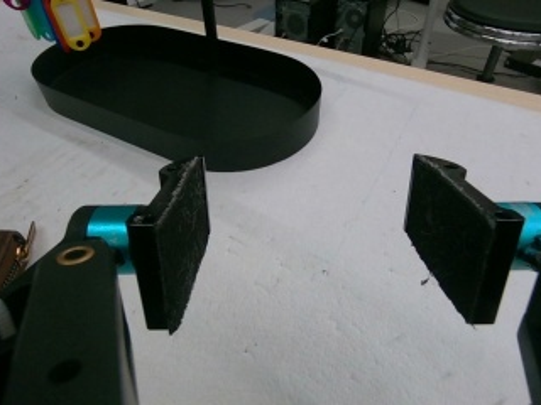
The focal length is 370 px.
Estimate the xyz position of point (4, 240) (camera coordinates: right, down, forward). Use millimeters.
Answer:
(-150, 21, 208)

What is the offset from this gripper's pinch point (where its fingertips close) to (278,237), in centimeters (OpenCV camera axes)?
(-0.6, 1.6, 12.3)

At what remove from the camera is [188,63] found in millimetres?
413

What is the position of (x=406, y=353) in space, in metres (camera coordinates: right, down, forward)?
(0.068, 0.075, 0.181)

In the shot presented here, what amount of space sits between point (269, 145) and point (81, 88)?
0.768 feet

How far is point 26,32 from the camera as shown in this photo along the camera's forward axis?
495 millimetres

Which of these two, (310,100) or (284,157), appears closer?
(284,157)

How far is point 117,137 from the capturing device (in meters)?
0.314

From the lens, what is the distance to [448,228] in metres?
0.091

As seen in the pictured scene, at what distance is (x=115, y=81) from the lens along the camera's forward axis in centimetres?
38.8

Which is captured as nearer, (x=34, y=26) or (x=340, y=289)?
(x=340, y=289)

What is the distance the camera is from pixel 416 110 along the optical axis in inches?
13.30

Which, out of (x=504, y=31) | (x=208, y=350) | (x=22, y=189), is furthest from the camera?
(x=504, y=31)

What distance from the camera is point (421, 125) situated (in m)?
0.320

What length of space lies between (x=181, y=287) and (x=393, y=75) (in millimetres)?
385

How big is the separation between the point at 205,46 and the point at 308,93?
132 millimetres

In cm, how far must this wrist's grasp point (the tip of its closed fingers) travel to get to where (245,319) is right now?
10.4

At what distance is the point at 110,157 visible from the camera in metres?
0.299

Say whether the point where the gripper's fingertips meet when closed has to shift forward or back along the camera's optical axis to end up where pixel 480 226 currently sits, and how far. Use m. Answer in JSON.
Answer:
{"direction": "back", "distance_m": 0.035}

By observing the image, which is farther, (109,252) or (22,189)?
(22,189)

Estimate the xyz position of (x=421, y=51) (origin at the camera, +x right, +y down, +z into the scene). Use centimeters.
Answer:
(68.5, -68.5, 163.8)

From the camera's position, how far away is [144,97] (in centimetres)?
36.5

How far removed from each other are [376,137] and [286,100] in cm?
9.7

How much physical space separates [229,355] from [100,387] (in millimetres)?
147

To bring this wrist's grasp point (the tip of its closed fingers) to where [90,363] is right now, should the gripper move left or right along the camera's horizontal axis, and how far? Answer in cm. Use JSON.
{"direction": "left", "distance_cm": 3.6}

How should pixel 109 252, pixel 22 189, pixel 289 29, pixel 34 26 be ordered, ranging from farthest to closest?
pixel 289 29 → pixel 34 26 → pixel 22 189 → pixel 109 252

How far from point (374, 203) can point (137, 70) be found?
1.002ft
